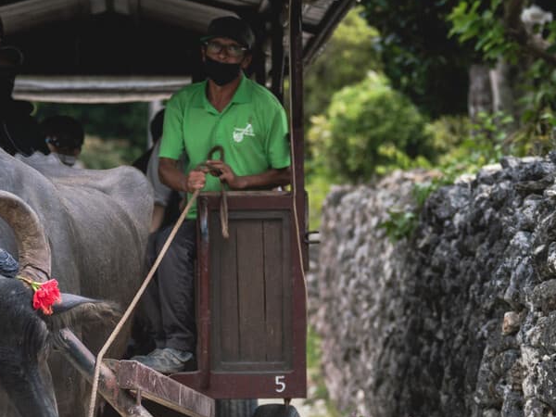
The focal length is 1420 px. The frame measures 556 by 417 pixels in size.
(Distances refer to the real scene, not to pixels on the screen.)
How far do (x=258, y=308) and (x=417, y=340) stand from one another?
2.68 m

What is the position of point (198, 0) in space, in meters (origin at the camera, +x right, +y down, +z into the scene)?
(-0.43, -1.16, 8.04)

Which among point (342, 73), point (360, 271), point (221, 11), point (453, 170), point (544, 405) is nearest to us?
point (544, 405)

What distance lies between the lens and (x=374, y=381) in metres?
10.9

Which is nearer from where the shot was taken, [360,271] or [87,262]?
[87,262]

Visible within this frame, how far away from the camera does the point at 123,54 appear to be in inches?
363

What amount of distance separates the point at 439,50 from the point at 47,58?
5.63 meters

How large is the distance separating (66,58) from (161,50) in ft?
1.99

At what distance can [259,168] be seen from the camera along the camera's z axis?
6.76 m

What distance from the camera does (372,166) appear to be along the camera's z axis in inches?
782

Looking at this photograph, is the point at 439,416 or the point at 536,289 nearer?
the point at 536,289

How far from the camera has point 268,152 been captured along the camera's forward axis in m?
6.75

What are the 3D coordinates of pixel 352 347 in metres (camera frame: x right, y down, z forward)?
(0.68, 1.27, 12.85)

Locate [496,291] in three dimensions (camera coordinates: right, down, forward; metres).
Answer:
(1.03, 0.39, 6.62)

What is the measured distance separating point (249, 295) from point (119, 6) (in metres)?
2.64

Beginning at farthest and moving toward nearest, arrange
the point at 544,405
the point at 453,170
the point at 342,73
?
the point at 342,73, the point at 453,170, the point at 544,405

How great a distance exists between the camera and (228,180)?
260 inches

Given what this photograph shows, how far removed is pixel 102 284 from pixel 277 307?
0.84 meters

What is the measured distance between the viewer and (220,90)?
6.81 metres

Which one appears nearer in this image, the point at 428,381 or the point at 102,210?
the point at 102,210

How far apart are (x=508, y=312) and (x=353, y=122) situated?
13705mm

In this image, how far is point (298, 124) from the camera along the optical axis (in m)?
6.72

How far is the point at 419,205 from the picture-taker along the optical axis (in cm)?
971
